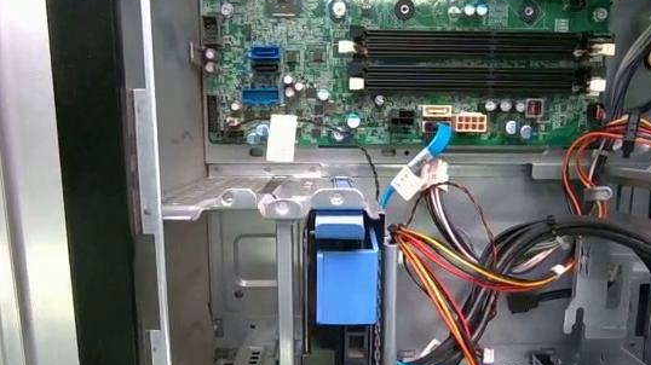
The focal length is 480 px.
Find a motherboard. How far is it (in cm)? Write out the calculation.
Position in the image: (378, 28)
Endpoints: (202, 30), (606, 30)
Span in pixels = 606 - 202 = 404 px
Real span ≈ 24.1 cm
Distance = focal length * real span / span in pixels = 480 * 24.1 / 404 = 28.6 cm
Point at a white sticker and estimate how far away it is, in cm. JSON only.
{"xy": [281, 146], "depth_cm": 23.3}
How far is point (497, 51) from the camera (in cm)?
28.4
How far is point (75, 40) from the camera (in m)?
0.134
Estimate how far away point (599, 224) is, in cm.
25.1
